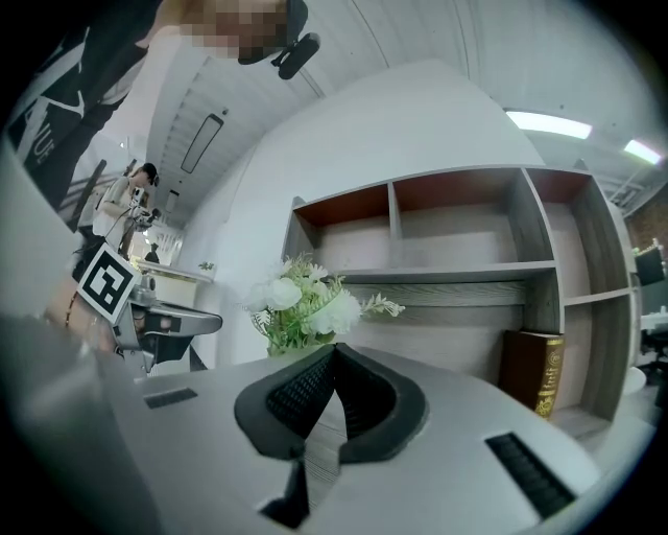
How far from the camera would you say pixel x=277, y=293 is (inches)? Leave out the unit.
6.2

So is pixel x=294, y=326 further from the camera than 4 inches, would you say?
yes

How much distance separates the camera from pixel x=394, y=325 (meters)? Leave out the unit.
0.373

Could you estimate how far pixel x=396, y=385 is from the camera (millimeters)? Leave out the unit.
58

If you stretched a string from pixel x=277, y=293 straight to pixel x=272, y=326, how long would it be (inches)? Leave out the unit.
2.7

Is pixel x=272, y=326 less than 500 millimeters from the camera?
yes

